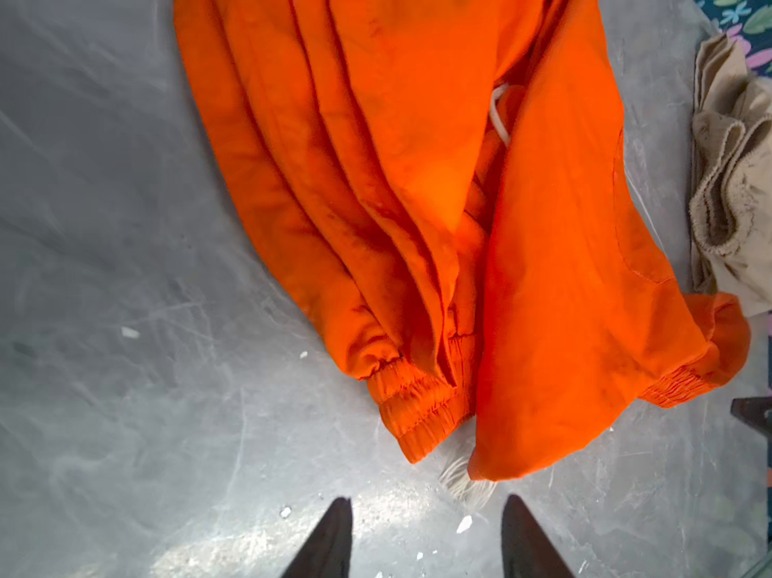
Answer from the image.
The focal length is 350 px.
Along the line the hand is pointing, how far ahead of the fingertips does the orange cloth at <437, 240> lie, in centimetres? 10.2 centimetres
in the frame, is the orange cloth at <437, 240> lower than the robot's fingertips no
